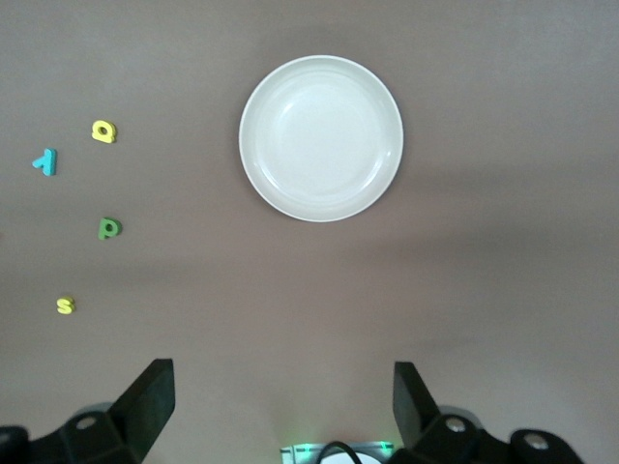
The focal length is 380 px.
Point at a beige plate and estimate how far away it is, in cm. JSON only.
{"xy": [320, 138], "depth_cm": 47.0}
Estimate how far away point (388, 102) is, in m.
0.440
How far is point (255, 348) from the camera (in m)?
0.579
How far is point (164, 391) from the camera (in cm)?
14.0
